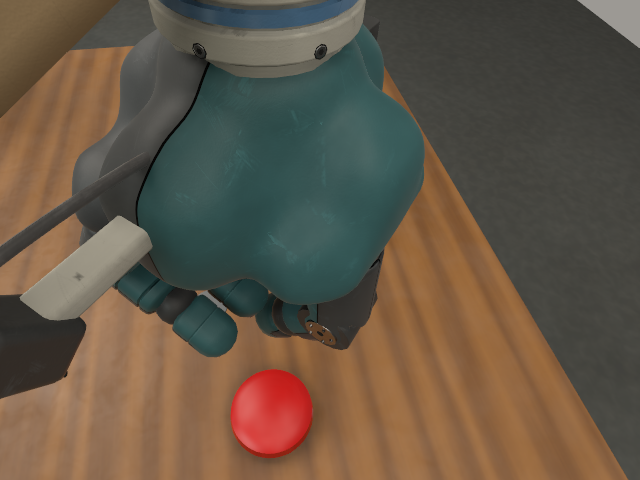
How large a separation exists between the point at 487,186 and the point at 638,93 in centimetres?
137.7

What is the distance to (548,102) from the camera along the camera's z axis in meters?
2.36

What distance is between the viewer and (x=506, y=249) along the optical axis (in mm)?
1707

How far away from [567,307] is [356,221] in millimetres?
1717

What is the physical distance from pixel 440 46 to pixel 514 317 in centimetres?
253.0

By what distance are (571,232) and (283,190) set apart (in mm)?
1980

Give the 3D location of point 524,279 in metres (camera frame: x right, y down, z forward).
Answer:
(0.796, 0.154, 1.623)

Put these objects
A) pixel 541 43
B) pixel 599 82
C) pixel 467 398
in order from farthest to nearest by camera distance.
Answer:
pixel 541 43 → pixel 599 82 → pixel 467 398

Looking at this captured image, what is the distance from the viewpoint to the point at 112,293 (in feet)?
1.90

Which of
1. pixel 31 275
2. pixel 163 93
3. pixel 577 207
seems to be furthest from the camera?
pixel 577 207

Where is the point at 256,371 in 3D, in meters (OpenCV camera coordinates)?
(-0.080, 0.165, 0.523)

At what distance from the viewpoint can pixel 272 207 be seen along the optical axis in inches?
4.92

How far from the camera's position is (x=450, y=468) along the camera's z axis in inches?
18.45

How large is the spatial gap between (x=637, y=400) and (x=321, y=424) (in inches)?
54.56

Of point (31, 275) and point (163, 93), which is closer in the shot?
point (163, 93)

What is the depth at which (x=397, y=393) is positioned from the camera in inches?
20.30

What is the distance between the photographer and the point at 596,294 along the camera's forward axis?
5.244 ft

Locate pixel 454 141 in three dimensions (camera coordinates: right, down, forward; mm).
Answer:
(679, -497, 2106)

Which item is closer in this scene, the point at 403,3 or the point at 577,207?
the point at 577,207

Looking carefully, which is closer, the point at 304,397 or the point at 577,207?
the point at 304,397

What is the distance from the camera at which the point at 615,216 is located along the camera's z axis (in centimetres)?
185.1

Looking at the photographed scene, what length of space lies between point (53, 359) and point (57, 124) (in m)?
0.85

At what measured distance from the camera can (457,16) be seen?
2.93m
